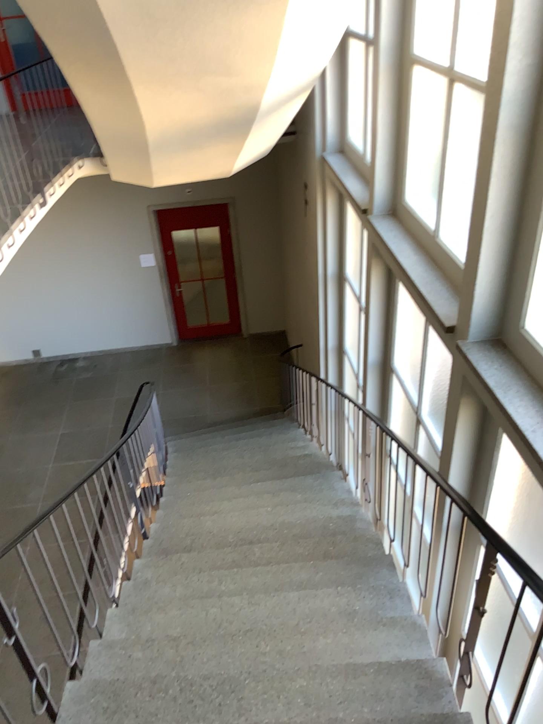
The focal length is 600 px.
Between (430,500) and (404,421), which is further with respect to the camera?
(404,421)

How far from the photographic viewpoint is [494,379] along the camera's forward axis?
7.91 feet

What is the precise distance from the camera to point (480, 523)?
81.1 inches

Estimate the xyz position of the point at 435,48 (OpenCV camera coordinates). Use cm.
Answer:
(85, -157, 308)

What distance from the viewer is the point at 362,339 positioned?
190 inches

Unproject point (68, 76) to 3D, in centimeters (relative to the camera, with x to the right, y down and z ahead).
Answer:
(-114, -156, 337)

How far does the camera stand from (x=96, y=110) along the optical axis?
3900 mm

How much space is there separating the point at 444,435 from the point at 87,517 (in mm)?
1894

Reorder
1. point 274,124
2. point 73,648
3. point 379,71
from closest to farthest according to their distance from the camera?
point 73,648 < point 379,71 < point 274,124

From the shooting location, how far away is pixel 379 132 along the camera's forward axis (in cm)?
391

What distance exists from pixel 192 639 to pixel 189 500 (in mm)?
2024

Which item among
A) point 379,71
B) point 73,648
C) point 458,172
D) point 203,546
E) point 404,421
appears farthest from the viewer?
point 404,421

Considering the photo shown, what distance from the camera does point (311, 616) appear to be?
2.96 m

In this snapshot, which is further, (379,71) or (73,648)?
(379,71)

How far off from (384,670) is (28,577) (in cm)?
152

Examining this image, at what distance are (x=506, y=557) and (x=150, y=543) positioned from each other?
2.76 metres

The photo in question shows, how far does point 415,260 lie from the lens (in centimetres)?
349

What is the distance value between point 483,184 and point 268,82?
1.68 meters

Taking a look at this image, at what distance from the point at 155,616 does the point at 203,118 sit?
3.03 metres

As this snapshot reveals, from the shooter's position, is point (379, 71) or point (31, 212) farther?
point (31, 212)

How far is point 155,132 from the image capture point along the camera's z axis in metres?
4.14

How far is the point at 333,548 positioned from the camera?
12.3 feet

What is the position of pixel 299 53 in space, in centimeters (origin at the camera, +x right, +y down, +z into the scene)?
(16, -166, 331)
